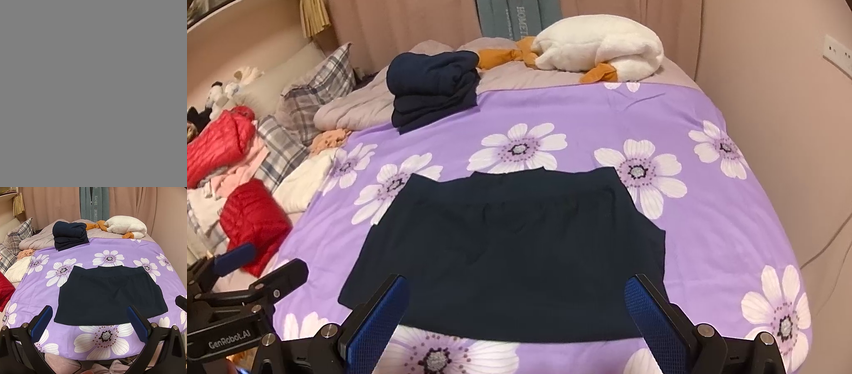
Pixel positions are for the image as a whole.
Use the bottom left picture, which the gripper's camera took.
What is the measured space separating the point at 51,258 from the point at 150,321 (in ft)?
2.52

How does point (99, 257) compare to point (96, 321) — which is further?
point (99, 257)

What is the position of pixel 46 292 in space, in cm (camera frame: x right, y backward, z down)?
(-25.6, -43.7, 6.7)

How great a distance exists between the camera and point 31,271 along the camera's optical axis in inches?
21.41

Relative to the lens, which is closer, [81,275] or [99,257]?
[81,275]

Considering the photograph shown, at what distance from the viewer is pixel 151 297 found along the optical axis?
37.9 cm

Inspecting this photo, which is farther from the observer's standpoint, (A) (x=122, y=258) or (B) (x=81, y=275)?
(A) (x=122, y=258)

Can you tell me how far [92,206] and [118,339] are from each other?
5.053 ft

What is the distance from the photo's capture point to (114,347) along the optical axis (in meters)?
0.26

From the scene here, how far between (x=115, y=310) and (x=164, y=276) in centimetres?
49.0

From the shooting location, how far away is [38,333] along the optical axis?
6.7cm

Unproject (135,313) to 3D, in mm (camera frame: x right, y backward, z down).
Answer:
(50, -91, 38)

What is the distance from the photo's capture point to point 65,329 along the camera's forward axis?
31.2 cm

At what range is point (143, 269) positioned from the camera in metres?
0.50

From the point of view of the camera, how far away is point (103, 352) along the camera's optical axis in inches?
9.96

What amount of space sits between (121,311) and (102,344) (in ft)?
0.53

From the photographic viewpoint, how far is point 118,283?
1.442 feet
